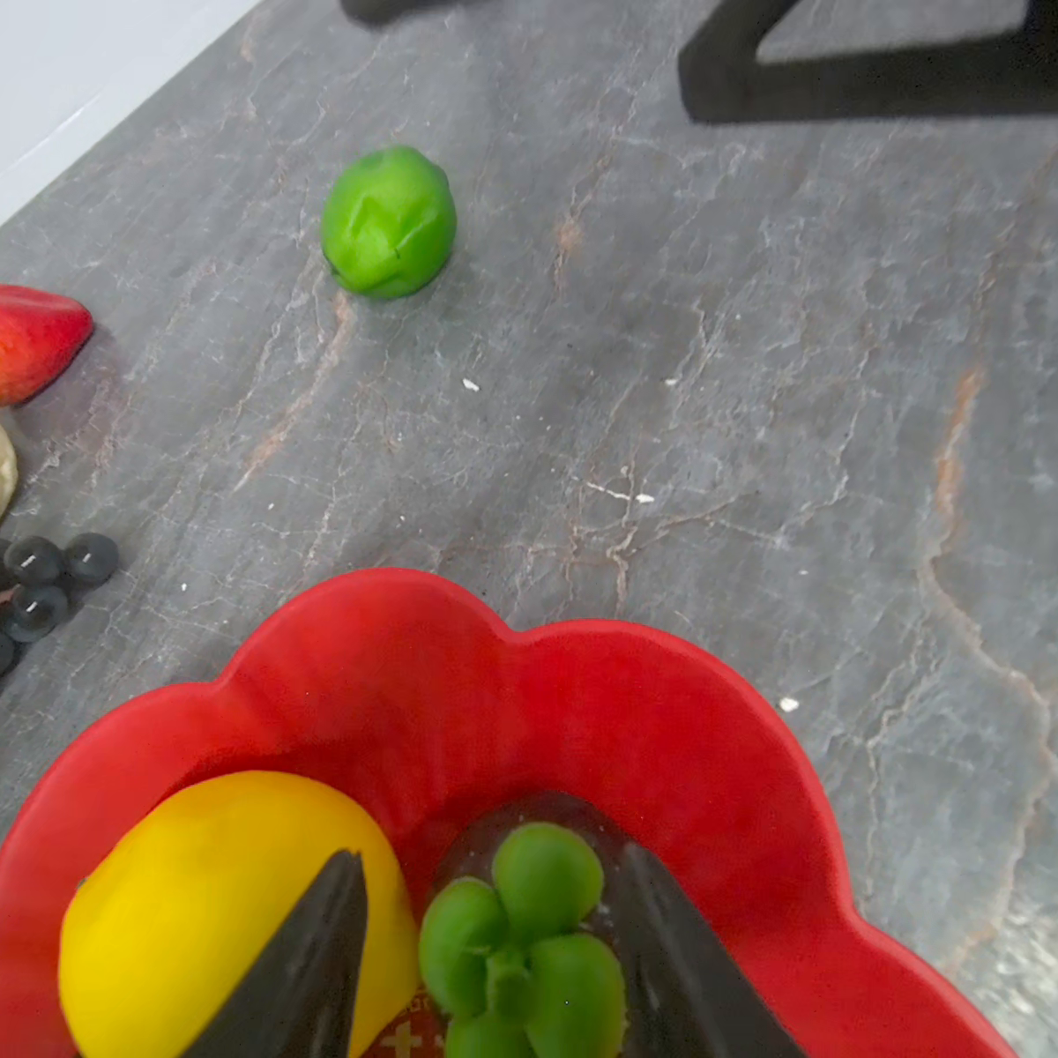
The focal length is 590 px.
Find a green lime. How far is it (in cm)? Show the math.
Pixel: (391, 200)
Edges: (321, 240), (454, 207)
Apparent span = √((454 - 321)² + (240 - 207)²) = 137 px
Real span ≈ 5.9 cm
Distance = focal length × real span / apparent span = 590 × 5.9 / 137 = 25.4 cm
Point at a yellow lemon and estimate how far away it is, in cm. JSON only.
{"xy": [175, 916], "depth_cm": 12.8}
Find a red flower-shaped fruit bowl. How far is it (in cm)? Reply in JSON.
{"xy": [380, 692], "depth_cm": 17.8}
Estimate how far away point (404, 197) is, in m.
0.25
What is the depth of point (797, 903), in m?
0.12
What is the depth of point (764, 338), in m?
0.23
